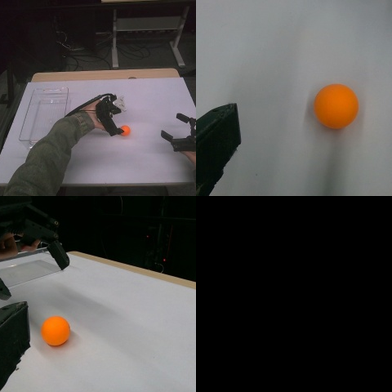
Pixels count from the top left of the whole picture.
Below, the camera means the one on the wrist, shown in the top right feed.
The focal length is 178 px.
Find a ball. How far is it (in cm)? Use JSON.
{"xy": [336, 106], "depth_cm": 14.6}
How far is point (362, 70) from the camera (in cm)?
19.1
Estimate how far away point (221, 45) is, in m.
0.221
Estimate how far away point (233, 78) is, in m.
0.207
